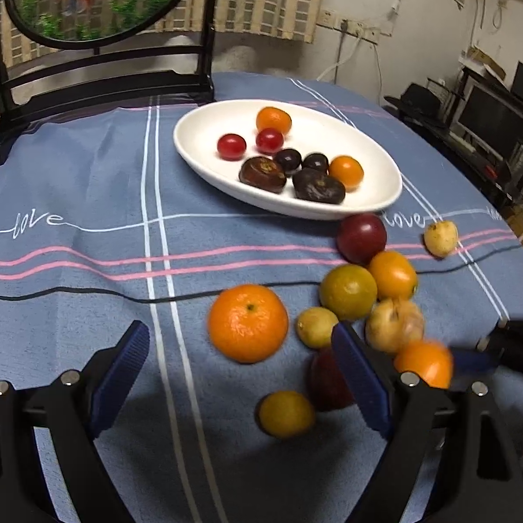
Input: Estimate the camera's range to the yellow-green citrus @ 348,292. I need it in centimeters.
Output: The yellow-green citrus @ 348,292 lies at roughly 15 cm from the camera.
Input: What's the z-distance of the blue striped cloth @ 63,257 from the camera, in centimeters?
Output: The estimated depth of the blue striped cloth @ 63,257 from the camera is 16 cm.
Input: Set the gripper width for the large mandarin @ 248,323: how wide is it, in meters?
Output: To grasp the large mandarin @ 248,323, the gripper must open about 0.04 m.
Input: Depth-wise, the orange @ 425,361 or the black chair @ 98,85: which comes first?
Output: The orange @ 425,361 and the black chair @ 98,85 differ in depth, and the closer of them is the orange.
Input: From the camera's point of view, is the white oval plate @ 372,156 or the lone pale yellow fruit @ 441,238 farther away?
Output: Of the lone pale yellow fruit @ 441,238 and the white oval plate @ 372,156, the more remote from the camera is the white oval plate.
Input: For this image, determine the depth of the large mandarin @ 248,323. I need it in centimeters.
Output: Relative to the camera, the large mandarin @ 248,323 sits at a depth of 13 cm.
